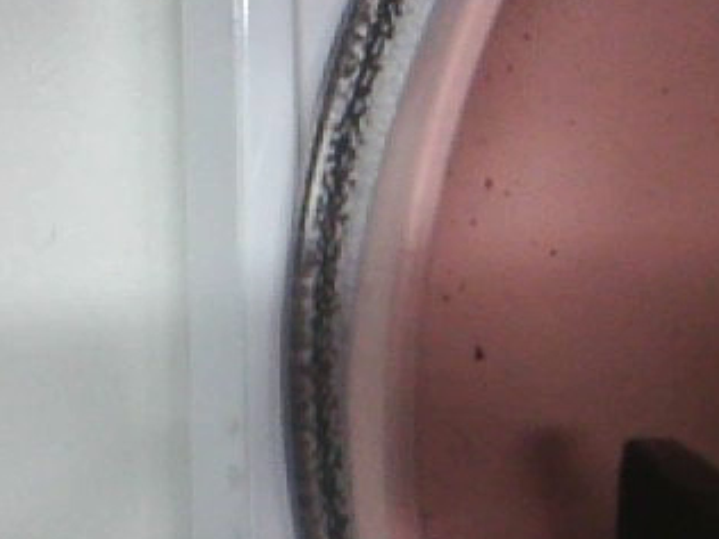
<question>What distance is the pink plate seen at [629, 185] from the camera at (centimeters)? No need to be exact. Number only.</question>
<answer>16</answer>
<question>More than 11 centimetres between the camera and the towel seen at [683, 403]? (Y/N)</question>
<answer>not found</answer>
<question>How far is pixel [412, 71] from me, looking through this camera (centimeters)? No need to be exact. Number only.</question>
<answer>14</answer>
